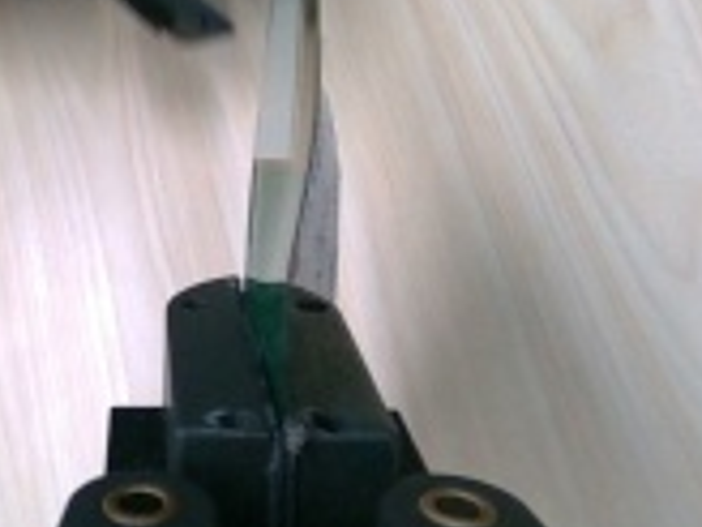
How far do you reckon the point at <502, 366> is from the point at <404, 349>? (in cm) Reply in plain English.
Measured point to point, the point at <502, 366> and the point at <404, 349> are 2.9 cm apart.
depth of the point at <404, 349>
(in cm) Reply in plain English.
From where the picture was taken, the point at <404, 349> is about 30.3 cm away.
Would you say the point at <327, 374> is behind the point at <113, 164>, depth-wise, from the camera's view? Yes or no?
No
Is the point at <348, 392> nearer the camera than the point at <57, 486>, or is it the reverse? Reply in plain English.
Between the point at <348, 392> and the point at <57, 486>, the one that comes first in depth is the point at <348, 392>.
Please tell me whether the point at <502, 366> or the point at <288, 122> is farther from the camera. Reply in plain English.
Between the point at <502, 366> and the point at <288, 122>, the more distant from the lens is the point at <502, 366>.
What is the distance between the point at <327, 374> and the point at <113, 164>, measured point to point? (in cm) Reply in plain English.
The 3D distance between the point at <327, 374> and the point at <113, 164> comes to 26.3 cm.
